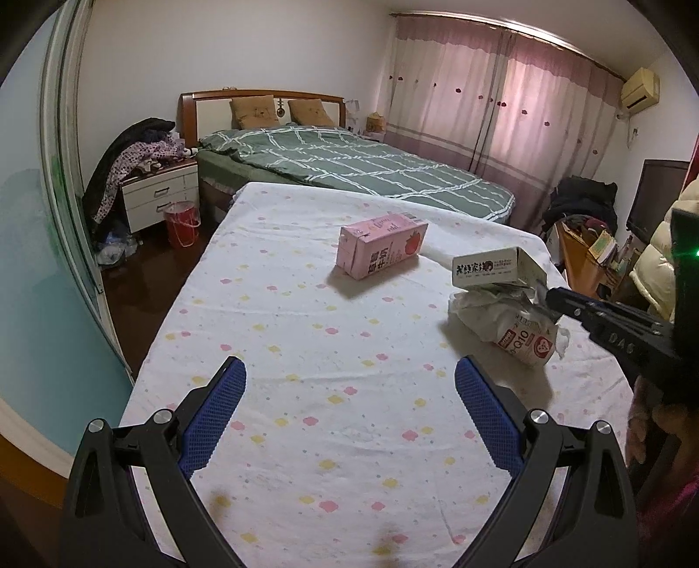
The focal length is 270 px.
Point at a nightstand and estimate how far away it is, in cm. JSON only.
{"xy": [147, 196], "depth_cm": 132.7}
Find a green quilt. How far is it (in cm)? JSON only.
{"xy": [353, 160], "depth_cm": 163.2}
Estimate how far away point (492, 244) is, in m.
0.43
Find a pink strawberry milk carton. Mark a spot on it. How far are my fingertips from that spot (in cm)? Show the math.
Where the fingertips would meet: at (346, 358), depth ≈ 13.1 cm
Pink strawberry milk carton: at (372, 245), depth ≈ 27.6 cm
Ahead = object depth - fingertip depth = 27.6 - 13.1 = 14.5 cm
Right of the fingertips ≈ 2.6 cm
Down from the fingertips ≈ -7.9 cm
Distance = √(ahead² + right² + down²) = √(14.5² + 2.6² + (-7.9)²) = 16.7 cm
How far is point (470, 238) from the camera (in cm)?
43.1
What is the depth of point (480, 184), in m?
1.82
